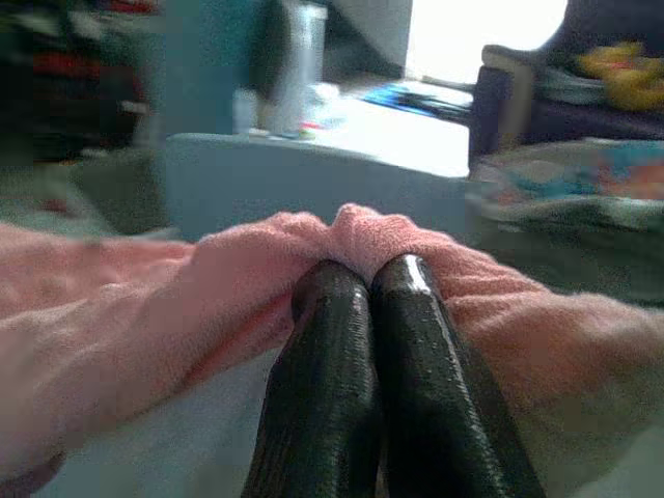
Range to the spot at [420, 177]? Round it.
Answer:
37 cm.
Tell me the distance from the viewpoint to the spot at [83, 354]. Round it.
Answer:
10 cm.
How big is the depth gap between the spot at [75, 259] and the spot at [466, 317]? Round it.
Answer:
9 cm.
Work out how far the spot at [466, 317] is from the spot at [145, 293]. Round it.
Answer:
8 cm.
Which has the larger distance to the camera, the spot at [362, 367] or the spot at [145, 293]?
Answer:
The spot at [145, 293].
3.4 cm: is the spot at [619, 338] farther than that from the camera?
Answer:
Yes.
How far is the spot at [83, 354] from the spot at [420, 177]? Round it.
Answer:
32 cm.
